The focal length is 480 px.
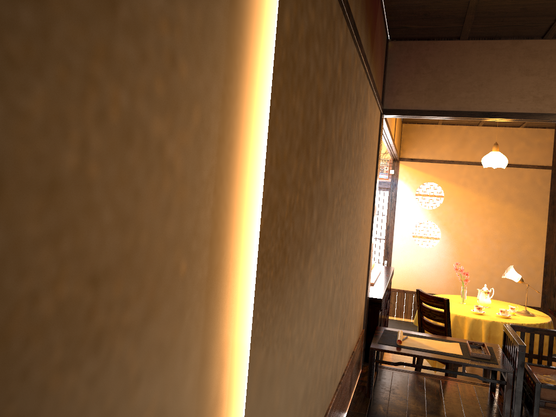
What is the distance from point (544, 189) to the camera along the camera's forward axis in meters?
6.99

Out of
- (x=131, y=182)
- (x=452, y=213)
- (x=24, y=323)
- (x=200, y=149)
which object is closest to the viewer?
(x=24, y=323)

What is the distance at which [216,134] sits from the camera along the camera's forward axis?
3.07 ft

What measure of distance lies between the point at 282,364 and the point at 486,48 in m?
3.19

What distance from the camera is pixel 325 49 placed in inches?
62.0

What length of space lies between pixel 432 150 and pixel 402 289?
2.20 m

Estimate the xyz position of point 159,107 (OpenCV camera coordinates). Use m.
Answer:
(-0.18, -0.13, 0.72)

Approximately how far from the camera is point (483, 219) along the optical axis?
284 inches

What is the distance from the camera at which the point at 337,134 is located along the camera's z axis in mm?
1924

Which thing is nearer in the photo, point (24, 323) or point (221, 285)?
point (24, 323)

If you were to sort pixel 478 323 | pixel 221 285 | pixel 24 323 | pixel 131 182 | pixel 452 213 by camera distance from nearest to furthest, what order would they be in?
pixel 24 323
pixel 131 182
pixel 221 285
pixel 478 323
pixel 452 213

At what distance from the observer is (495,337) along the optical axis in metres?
4.67

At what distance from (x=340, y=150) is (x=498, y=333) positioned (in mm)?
3569

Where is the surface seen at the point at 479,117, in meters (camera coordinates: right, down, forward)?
(1.52, -0.58, 3.62)

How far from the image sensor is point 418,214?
7.46 meters

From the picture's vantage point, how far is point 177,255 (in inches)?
32.0

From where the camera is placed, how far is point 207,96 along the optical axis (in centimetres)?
88

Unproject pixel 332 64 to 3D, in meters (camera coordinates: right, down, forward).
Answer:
(0.19, -0.46, 1.70)

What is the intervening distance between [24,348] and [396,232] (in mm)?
7377

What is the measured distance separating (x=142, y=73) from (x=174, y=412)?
1.91 feet

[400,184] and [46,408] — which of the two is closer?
[46,408]

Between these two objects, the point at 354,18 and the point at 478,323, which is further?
the point at 478,323

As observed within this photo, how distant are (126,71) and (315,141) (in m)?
0.96
